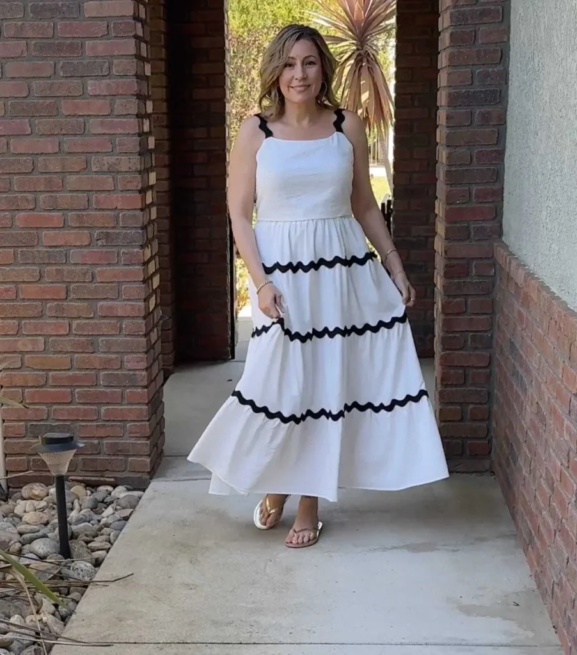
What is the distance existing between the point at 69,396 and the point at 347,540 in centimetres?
141

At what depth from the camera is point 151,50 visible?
17.2 ft

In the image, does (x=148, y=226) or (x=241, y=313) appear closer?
(x=148, y=226)

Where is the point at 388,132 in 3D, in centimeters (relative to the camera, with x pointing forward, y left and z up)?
(1202, -139, 270)

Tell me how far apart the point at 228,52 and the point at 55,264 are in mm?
2610

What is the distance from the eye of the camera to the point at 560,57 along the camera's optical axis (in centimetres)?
267

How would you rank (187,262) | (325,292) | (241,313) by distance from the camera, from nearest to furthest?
1. (325,292)
2. (187,262)
3. (241,313)

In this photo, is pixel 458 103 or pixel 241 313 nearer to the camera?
pixel 458 103

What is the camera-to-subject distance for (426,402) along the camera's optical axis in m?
3.22

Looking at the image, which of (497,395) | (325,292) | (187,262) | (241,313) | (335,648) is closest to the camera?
(335,648)

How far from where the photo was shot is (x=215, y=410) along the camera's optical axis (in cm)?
495

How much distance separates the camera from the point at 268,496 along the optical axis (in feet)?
11.2

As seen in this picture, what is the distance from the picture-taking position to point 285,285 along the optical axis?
3104 mm

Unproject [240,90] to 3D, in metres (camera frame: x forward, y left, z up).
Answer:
(12.95, 0.72, 3.54)

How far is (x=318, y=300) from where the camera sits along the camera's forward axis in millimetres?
3141

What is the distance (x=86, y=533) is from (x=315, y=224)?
154 cm

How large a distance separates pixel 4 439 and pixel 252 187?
1.75 m

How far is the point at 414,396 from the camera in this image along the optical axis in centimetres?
324

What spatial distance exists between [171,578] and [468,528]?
1170 millimetres

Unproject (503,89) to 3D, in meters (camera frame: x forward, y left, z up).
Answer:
(3.63, -0.90, 1.00)

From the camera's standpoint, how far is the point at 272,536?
337 centimetres

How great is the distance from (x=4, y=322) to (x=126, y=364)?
571 millimetres
